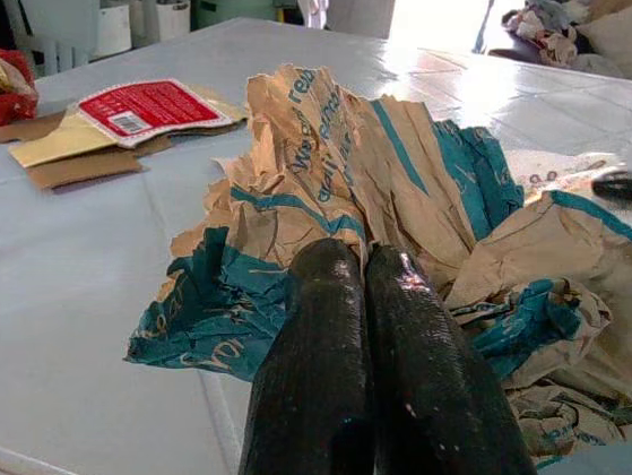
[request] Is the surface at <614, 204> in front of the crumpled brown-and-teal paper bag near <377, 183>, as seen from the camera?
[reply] No
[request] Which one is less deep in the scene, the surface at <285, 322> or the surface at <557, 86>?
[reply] The surface at <285, 322>
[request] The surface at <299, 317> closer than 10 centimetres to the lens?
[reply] Yes
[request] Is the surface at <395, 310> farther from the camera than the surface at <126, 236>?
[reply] No
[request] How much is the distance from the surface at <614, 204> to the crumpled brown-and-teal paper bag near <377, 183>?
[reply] 13.4 centimetres
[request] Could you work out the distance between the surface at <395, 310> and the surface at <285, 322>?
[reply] 1.7 centimetres
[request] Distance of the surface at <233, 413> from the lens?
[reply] 15.2 centimetres
